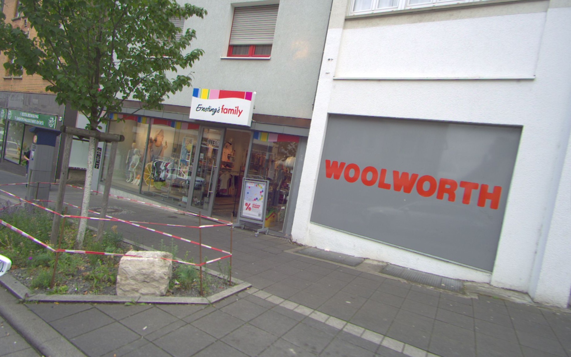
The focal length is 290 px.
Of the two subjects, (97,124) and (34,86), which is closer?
(97,124)

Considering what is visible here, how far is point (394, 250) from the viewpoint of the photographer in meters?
5.87

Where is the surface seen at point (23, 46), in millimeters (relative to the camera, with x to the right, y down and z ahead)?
(-3153, -1612, 3516)

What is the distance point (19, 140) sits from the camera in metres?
16.5

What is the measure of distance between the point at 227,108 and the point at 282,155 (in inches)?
441

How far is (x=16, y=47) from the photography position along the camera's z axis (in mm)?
3514

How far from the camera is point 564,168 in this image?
4.33 metres

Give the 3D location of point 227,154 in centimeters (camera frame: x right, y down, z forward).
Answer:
(-255, -132, 1275)

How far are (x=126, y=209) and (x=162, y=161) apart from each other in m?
2.16

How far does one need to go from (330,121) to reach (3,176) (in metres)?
16.2

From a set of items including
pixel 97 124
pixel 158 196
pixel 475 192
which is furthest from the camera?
pixel 158 196

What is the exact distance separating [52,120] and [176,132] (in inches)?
274

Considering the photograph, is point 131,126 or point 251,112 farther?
point 131,126

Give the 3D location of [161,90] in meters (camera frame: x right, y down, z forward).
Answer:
(-1.86, -1.36, 4.34)

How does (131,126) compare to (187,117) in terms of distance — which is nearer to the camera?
(187,117)

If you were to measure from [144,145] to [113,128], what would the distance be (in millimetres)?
1174

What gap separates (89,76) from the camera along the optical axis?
425 cm

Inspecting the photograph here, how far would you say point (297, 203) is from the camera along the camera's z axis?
704 centimetres

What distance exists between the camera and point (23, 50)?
11.6 ft

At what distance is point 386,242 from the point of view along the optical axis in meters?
5.85

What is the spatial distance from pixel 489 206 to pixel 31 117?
62.0 ft

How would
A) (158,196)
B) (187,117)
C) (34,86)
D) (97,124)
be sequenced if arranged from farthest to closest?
1. (34,86)
2. (158,196)
3. (187,117)
4. (97,124)

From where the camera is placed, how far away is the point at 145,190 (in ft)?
33.6
